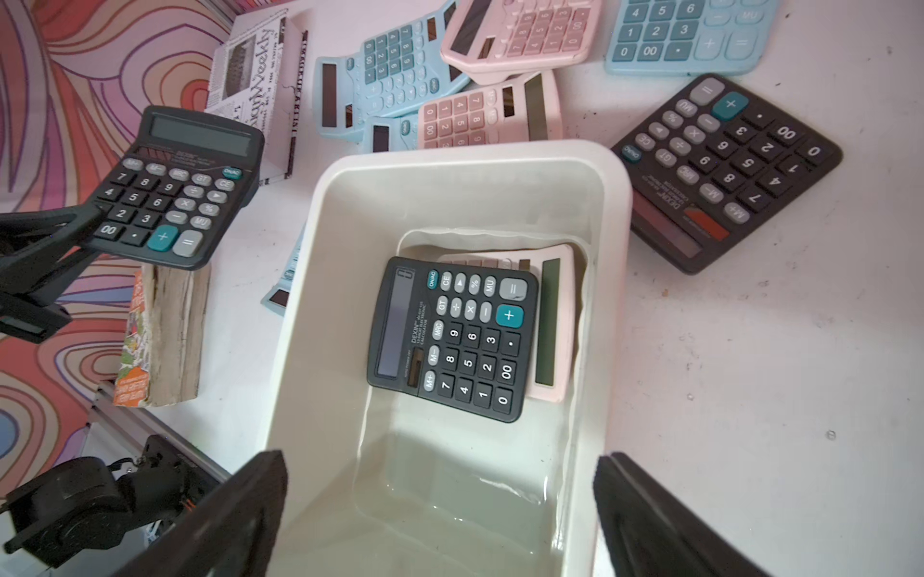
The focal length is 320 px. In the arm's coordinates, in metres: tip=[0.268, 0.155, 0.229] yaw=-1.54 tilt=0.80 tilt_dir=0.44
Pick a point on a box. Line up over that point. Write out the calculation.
Box: pixel (428, 489)
Spot straight below the gripper: (539, 409)
Offset right in the image ≈ -0.111 m
Offset up in the image ≈ -0.075 m
Image right, in the arm's axes = (cos(yaw), sin(yaw)) = (cos(-1.54), sin(-1.54)) = (0.031, -1.000)
Image up, in the arm's axes = (-sin(yaw), cos(yaw)) = (1.000, 0.031)
Move = offset right × image right + offset up × image up = -0.111 × (0.031, -1.000) + (-0.075) × (1.000, 0.031) = (-0.078, 0.109) m
New position = tip + move = (0.268, 0.155) + (-0.078, 0.109) = (0.190, 0.264) m
Distance to move = √((-0.078)² + 0.109²) = 0.134 m
Already lined up (within 0.02 m)? 0.134 ≥ 0.02, so no
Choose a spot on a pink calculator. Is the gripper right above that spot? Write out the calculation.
Pink calculator: pixel (505, 39)
Spot straight below the gripper: (539, 409)
Offset right in the image ≈ -0.006 m
Offset up in the image ≈ 0.335 m
Image right, in the arm's axes = (cos(yaw), sin(yaw)) = (cos(-1.54), sin(-1.54)) = (0.031, -1.000)
Image up, in the arm's axes = (-sin(yaw), cos(yaw)) = (1.000, 0.031)
Move = offset right × image right + offset up × image up = -0.006 × (0.031, -1.000) + 0.335 × (1.000, 0.031) = (0.335, 0.016) m
New position = tip + move = (0.268, 0.155) + (0.335, 0.016) = (0.603, 0.171) m
Distance to move = √(0.335² + 0.016²) = 0.335 m
Lined up (within 0.02 m)? 0.335 ≥ 0.02, so no
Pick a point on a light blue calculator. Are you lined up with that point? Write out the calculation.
Light blue calculator: pixel (396, 75)
Spot straight below the gripper: (539, 409)
Offset right in the image ≈ -0.143 m
Offset up in the image ≈ 0.361 m
Image right, in the arm's axes = (cos(yaw), sin(yaw)) = (cos(-1.54), sin(-1.54)) = (0.031, -1.000)
Image up, in the arm's axes = (-sin(yaw), cos(yaw)) = (1.000, 0.031)
Move = offset right × image right + offset up × image up = -0.143 × (0.031, -1.000) + 0.361 × (1.000, 0.031) = (0.357, 0.154) m
New position = tip + move = (0.268, 0.155) + (0.357, 0.154) = (0.625, 0.309) m
Distance to move = √(0.357² + 0.154²) = 0.389 m
Lined up (within 0.02 m)? 0.389 ≥ 0.02, so no
